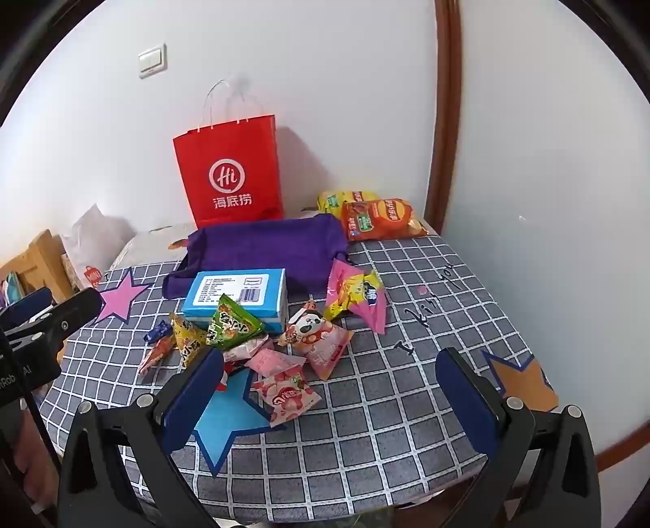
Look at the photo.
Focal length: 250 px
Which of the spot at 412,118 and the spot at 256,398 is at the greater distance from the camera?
spot at 412,118
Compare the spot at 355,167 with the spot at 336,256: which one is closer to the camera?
spot at 336,256
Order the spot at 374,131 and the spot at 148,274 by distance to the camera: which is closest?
spot at 148,274
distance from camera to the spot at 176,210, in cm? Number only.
62.8
